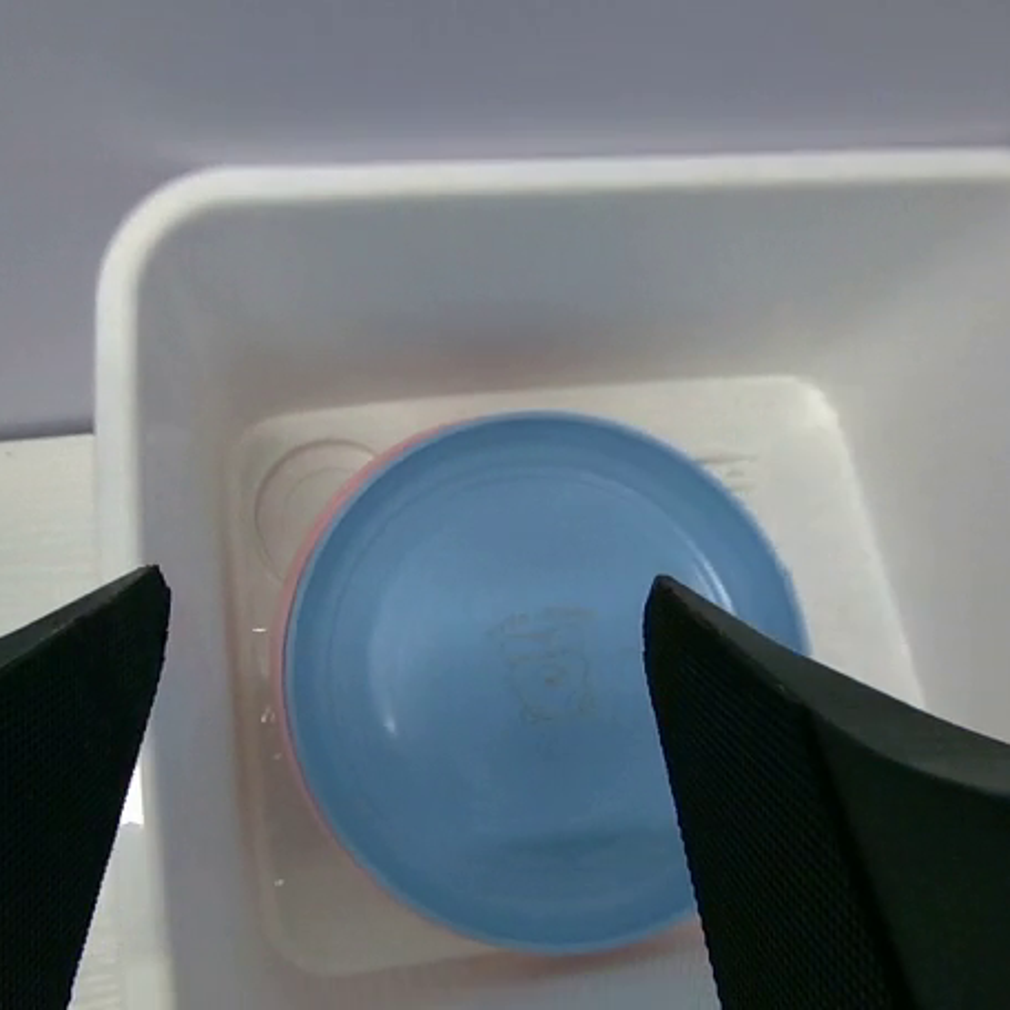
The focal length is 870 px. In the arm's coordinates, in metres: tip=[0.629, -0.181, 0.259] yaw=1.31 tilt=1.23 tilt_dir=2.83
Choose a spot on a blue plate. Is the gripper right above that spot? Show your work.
Blue plate: at (475, 743)
Going straight down, the gripper lands at: (348, 699)
Offset right in the picture ≈ 0.050 m
Offset up in the picture ≈ -0.014 m
Picture right, in the arm's axes = (cos(yaw), sin(yaw)) = (cos(1.31), sin(1.31)) = (0.258, 0.966)
Picture up, in the arm's axes = (-sin(yaw), cos(yaw)) = (-0.966, 0.258)
Move = offset right × picture right + offset up × picture up = 0.050 × (0.258, 0.966) + (-0.014) × (-0.966, 0.258) = (0.026, 0.045) m
New position = tip + move = (0.629, -0.181) + (0.026, 0.045) = (0.655, -0.136) m
Distance to move = √(0.026² + 0.045²) = 0.052 m
Lined up (within 0.02 m)? 0.052 ≥ 0.02, so no
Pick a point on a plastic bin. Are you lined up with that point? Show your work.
Plastic bin: at (889, 339)
Going straight down, the gripper lands at: (348, 699)
Offset right in the picture ≈ 0.232 m
Offset up in the picture ≈ 0.161 m
Picture right, in the arm's axes = (cos(yaw), sin(yaw)) = (cos(1.31), sin(1.31)) = (0.258, 0.966)
Picture up, in the arm's axes = (-sin(yaw), cos(yaw)) = (-0.966, 0.258)
Move = offset right × picture right + offset up × picture up = 0.232 × (0.258, 0.966) + 0.161 × (-0.966, 0.258) = (-0.096, 0.266) m
New position = tip + move = (0.629, -0.181) + (-0.096, 0.266) = (0.533, 0.085) m
Distance to move = √((-0.096)² + 0.266²) = 0.283 m
Lined up (within 0.02 m)? 0.283 ≥ 0.02, so no
